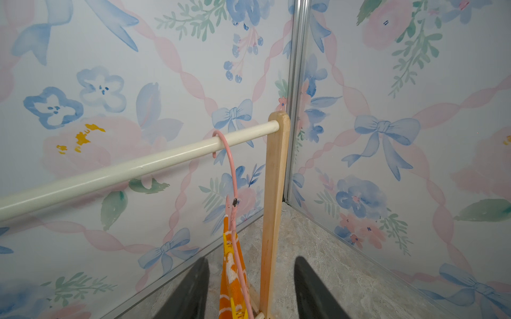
To get the white rail at 54,193 sliding toward the post at 277,143, which side of it do I hit, left or right, camera view? -> left
Which way would a fan aimed from the white rail at 54,193 at the post at 277,143 push the air, right or left as seen by the camera? -> right
If the screen darkens row by row starting at the top, which of the post at 277,143 or the white rail at 54,193 goes dark first? -> the post
